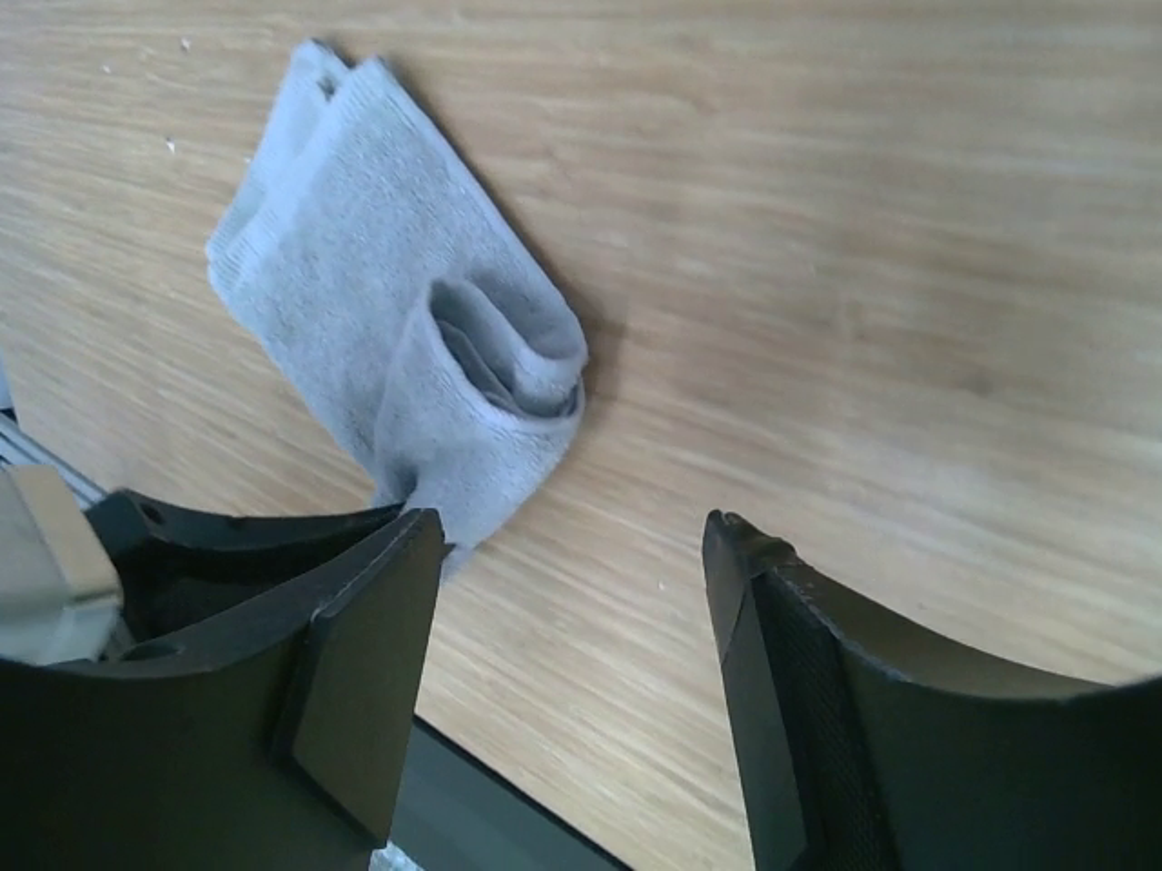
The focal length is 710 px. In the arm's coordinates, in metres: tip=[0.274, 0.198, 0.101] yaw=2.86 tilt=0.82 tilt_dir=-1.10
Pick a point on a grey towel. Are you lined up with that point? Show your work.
Grey towel: pixel (360, 253)
Spot straight below the gripper: (741, 424)
Error right in the image ~ -0.156 m
Error up in the image ~ 0.044 m
Image right, in the arm's axes = (cos(yaw), sin(yaw)) = (cos(2.86), sin(2.86)) = (-0.961, 0.278)
Image up, in the arm's axes = (-sin(yaw), cos(yaw)) = (-0.278, -0.961)
Move = error right * image right + error up * image up = -0.156 * (-0.961, 0.278) + 0.044 * (-0.278, -0.961) = (0.138, -0.086) m
Goal = tip + move = (0.274, 0.198) + (0.138, -0.086) = (0.412, 0.112) m
Distance to move = sqrt(0.138**2 + (-0.086)**2) = 0.163 m
Lined up (within 0.02 m)? 0.163 >= 0.02, so no
